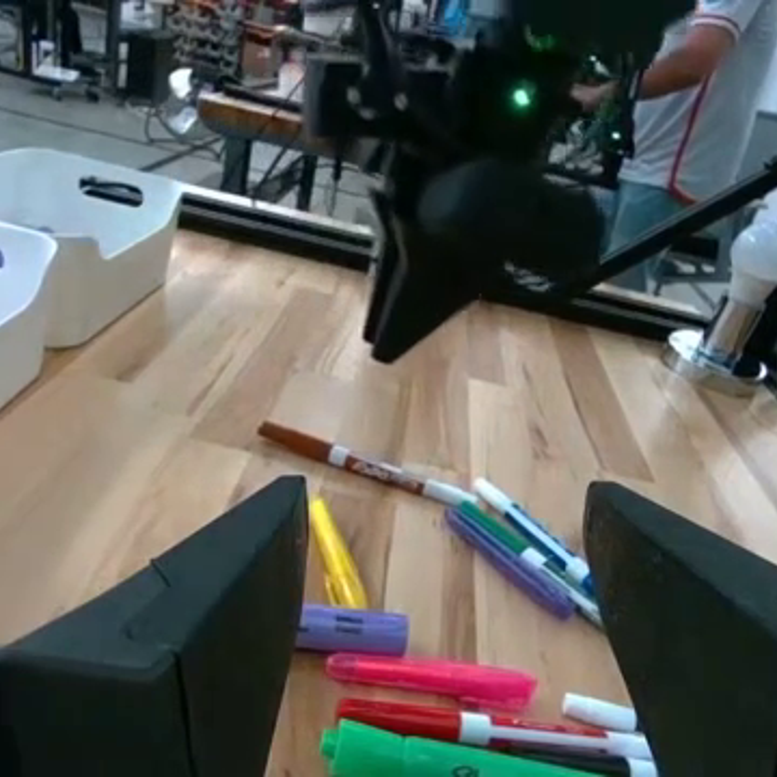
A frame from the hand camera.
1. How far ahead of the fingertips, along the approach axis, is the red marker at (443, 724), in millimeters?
109 mm forward.
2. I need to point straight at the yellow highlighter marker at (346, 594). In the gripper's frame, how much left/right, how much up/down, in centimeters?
To center the yellow highlighter marker at (346, 594) on the tool axis, the gripper moves 3.4 cm to the left and 13.7 cm down.
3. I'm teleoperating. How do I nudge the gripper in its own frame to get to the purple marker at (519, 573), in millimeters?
Measured from the fingertips in the end effector's frame, the purple marker at (519, 573) lies 51 mm to the right, 151 mm down and 207 mm forward.
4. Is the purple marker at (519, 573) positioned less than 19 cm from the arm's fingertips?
No.
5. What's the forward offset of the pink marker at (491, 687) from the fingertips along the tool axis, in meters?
Approximately 0.131 m.
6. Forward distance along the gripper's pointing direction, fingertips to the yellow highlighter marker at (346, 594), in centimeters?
Approximately 17.0 cm.
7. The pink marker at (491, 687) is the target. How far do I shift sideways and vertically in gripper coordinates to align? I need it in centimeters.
The sideways and vertical offset from the gripper's axis to the pink marker at (491, 687) is 2.8 cm to the right and 15.5 cm down.
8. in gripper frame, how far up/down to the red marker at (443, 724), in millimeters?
The up/down offset of the red marker at (443, 724) from the tool axis, in gripper coordinates, is 152 mm down.
